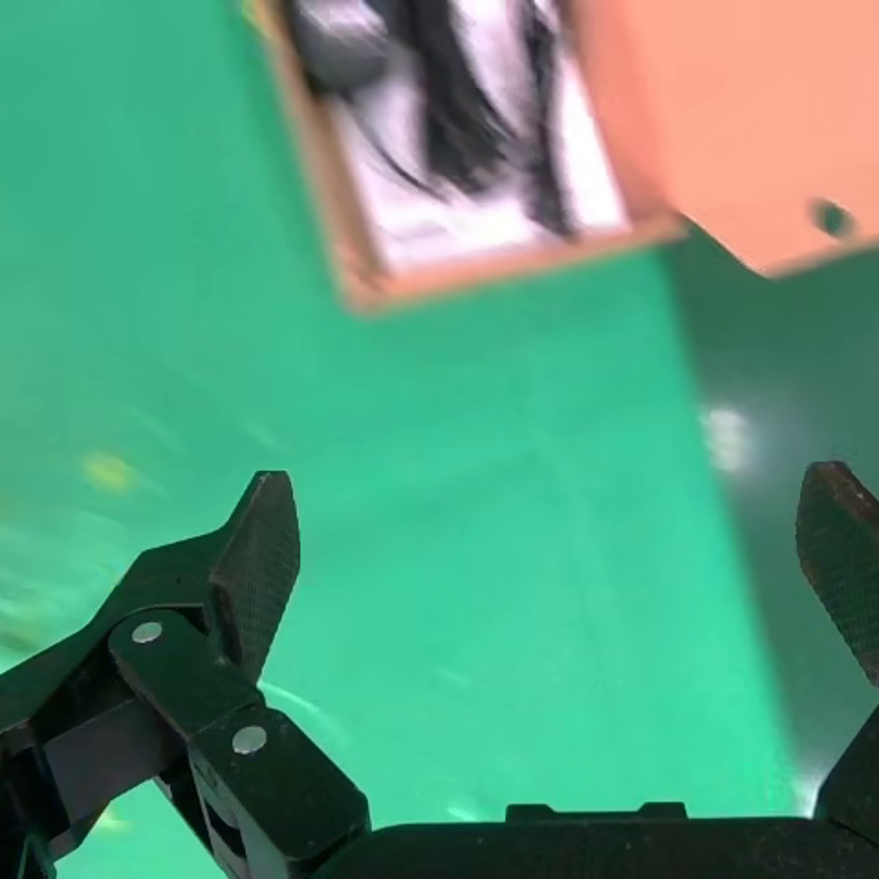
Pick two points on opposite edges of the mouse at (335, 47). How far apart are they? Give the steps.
Physical size ≈ 5.1 cm
Opposite edges: (295, 47), (394, 47)
Size in the image = 394 - 295 = 99 px
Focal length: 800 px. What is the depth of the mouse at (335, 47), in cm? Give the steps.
Distance = focal length × physical size / size in the image = 800 × 5.1 / 99 = 41.2 cm
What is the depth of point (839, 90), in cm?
47.2
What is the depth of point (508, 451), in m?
0.442
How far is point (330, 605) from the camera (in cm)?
40.2
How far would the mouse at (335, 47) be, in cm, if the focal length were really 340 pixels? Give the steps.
Distance = focal length × physical size / size in the image = 340 × 5.1 / 99 = 17.5 cm
